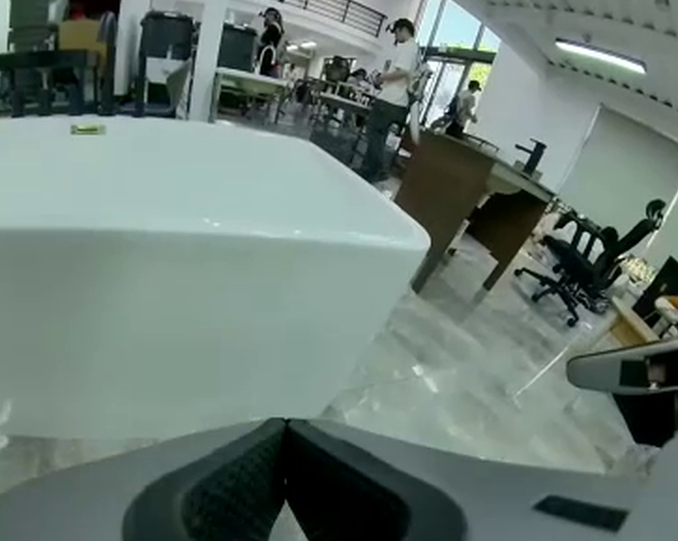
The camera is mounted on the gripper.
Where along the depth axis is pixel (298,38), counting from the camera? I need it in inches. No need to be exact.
189 in
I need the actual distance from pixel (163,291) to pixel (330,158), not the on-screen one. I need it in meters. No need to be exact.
0.65 m
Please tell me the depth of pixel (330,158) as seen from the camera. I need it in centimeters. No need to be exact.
81 cm
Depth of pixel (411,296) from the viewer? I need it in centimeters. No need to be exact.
147 cm
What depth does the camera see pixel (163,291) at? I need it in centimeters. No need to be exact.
29 cm
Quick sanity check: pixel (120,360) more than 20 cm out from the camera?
yep
